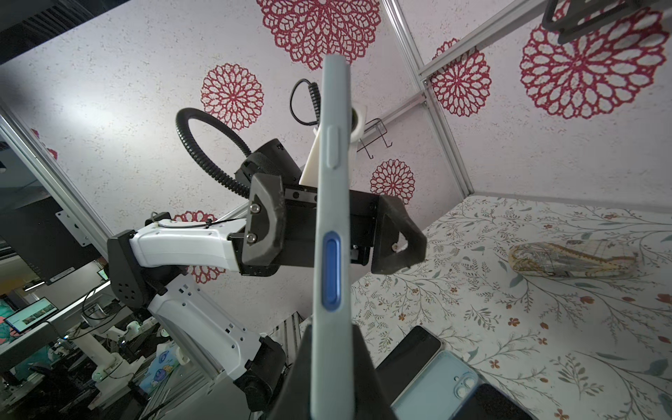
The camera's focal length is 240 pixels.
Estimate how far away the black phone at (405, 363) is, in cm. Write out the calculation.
Actual size ~ 5.9 cm
Edges: (391, 351), (417, 374)
Apparent size = sqrt((417 - 391)**2 + (374 - 351)**2) = 35 px
Distance from the camera = focal length * actual size / apparent size = 240 * 5.9 / 35 = 40.5 cm
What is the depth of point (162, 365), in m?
0.881
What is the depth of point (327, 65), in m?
0.099
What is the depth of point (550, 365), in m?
0.318
